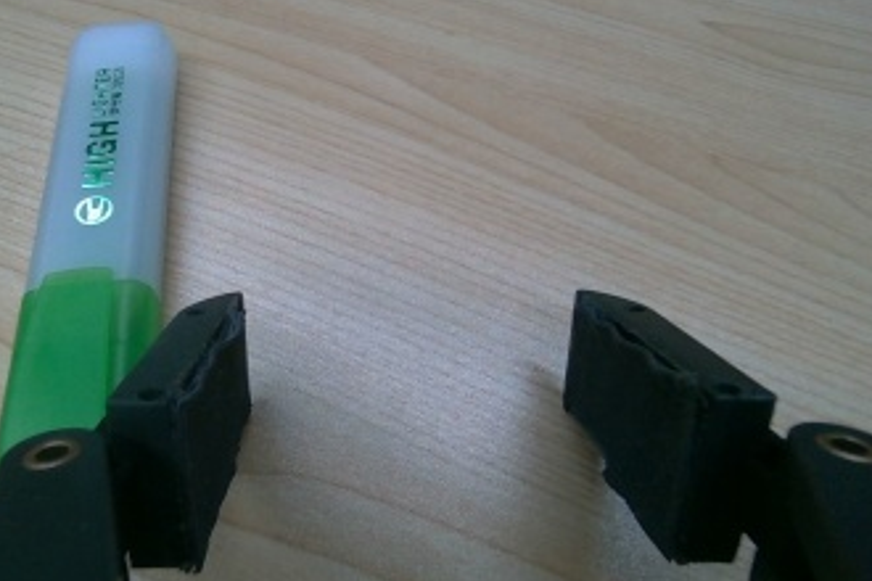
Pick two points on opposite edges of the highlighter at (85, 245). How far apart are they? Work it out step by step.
Physical size ≈ 2.3 cm
Opposite edges: (39, 237), (161, 260)
Apparent size = sqrt((161 - 39)^2 + (260 - 237)^2) = 124 px
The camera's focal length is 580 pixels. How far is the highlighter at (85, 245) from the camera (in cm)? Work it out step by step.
Distance from the camera = focal length * physical size / apparent size = 580 * 2.3 / 124 = 10.8 cm
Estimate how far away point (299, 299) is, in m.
0.119
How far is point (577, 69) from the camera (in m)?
0.156
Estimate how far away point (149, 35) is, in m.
0.143
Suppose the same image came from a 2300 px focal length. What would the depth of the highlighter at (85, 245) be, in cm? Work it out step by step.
Distance from the camera = focal length * physical size / apparent size = 2300 * 2.3 / 124 = 42.7 cm
